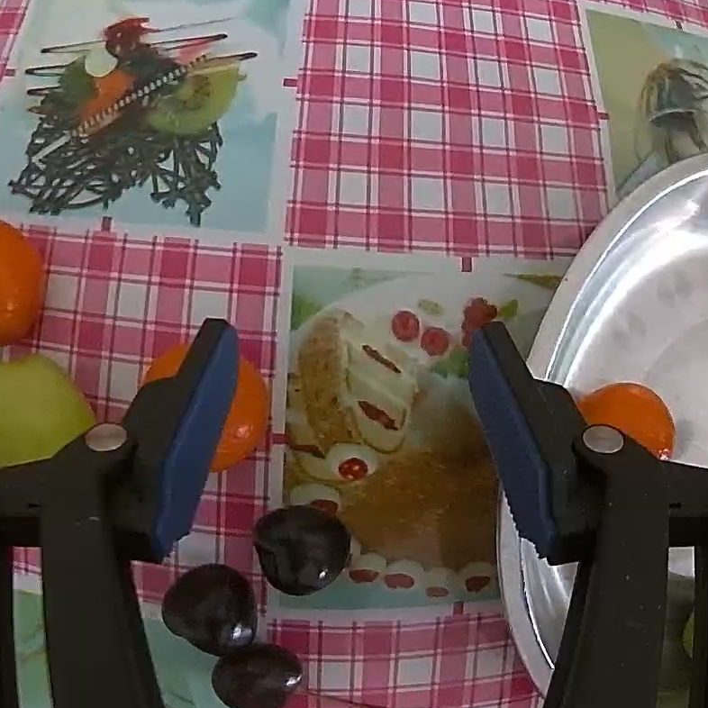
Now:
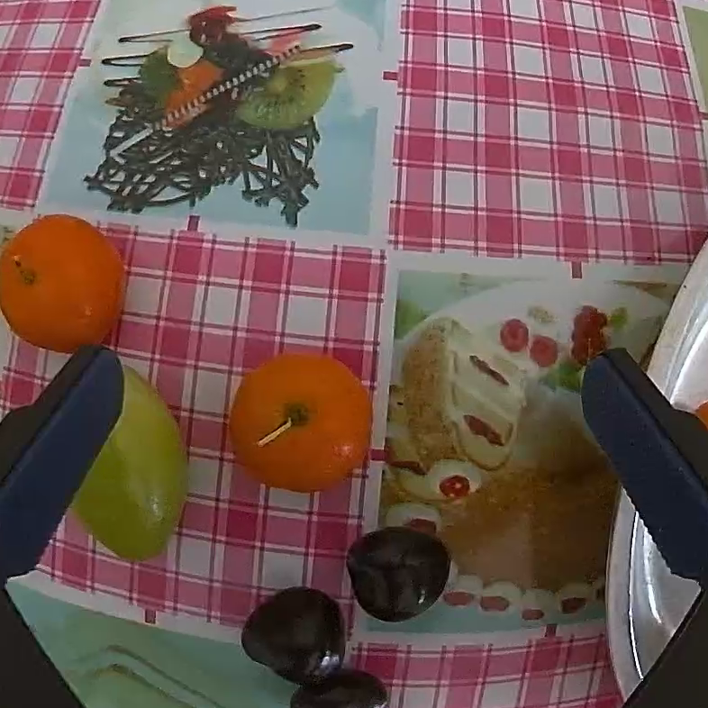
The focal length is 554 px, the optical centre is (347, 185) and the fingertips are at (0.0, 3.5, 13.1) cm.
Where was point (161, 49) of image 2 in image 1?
[80, 59]
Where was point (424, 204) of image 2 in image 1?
[319, 203]
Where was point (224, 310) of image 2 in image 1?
[135, 304]
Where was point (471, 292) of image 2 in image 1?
[363, 285]
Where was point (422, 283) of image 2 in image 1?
[317, 277]
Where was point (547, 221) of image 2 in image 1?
[438, 218]
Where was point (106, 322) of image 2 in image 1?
[28, 317]
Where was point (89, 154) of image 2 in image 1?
[13, 160]
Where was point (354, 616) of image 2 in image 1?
[266, 593]
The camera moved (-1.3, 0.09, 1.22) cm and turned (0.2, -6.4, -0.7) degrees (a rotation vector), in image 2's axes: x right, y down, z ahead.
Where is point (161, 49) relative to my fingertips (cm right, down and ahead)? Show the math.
In image 1: (80, 59)
Lens distortion: too large to triangulate
Depth: about 19.3 cm
Right of the camera: about -6.9 cm
Down from the camera: about -5.0 cm
Offset = (right, down, depth) - fingertips = (-6.9, -5.0, 19.3) - (0.0, 3.5, 13.1) = (-6.9, -8.5, 6.2) cm
Would the fingertips close on that exact spot? no
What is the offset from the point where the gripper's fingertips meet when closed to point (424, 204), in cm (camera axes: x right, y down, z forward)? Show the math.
In image 1: (319, 203)
Lens distortion: small
With the camera's turn undone = (319, 203) rotated by (-0.2, 6.4, 0.7) degrees = (381, 205)
Parallax in x = 381 - 424 = -43 px
Pixels from centre = 381 - 347 = 34 px
Depth = (focal length * move right - pixels from centre * move ahead) / parallax = (554 * (-1.3) - 34 * 1.22) / (-43) = (-720.2 - 41.48) / (-43) = -761.68 / (-43) = 17.7 cm
Right of the camera = (x - centre x) * depth / focal length = (424 - 347) * 17.7 / 554 = 2.5 cm
Down from the camera = (y - centre y) * depth / focal length = (204 - 185) * 17.7 / 554 = 0.6 cm
Offset = (right, down, depth) - fingertips = (2.5, 0.6, 17.7) - (0.0, 3.5, 13.1) = (2.5, -2.9, 4.6) cm
Would the fingertips close on that exact spot? no
